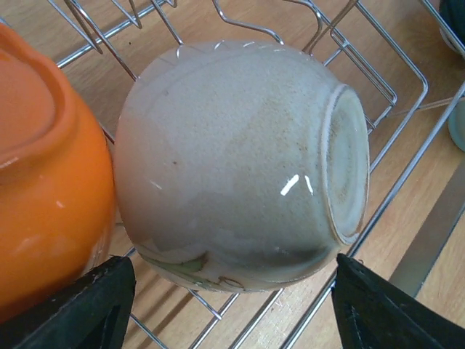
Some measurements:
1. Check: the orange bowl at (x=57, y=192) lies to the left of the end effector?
Yes
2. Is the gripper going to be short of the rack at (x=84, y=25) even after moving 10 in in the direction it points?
No
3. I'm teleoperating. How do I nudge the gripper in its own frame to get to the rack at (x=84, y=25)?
Left by 10.8 cm, up by 7.9 cm, forward by 15.5 cm
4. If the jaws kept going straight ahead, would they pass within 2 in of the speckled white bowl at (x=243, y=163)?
Yes
